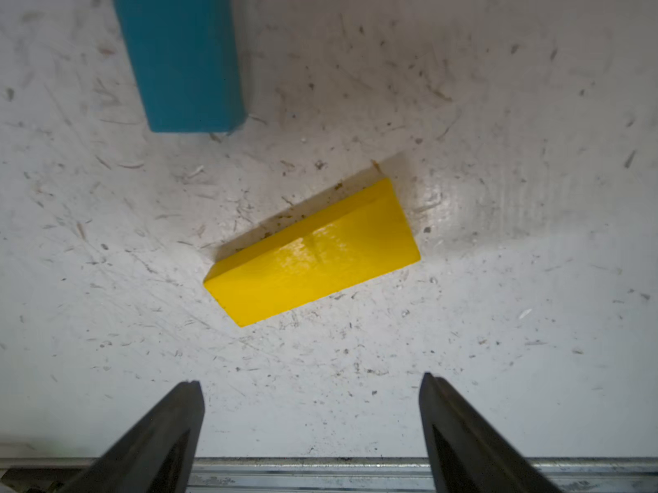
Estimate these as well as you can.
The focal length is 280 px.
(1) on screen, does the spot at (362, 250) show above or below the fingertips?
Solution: Above.
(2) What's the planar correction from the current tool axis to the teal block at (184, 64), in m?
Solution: Left 0.036 m / up 0.096 m.
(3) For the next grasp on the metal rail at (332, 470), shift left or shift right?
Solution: Right.
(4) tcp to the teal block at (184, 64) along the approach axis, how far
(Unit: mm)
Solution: About 34 mm.
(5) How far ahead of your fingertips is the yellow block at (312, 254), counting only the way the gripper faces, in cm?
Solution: About 3.4 cm.
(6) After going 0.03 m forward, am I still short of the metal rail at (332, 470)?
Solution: Yes.
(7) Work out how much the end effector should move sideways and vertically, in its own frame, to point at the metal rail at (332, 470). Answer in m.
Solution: Right 0.024 m / down 0.160 m.
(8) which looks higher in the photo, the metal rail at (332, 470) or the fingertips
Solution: The fingertips.
